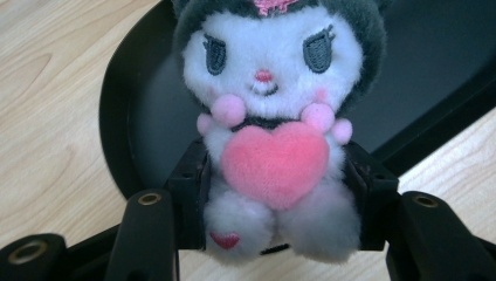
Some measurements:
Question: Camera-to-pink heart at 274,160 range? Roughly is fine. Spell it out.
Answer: Six centimetres.

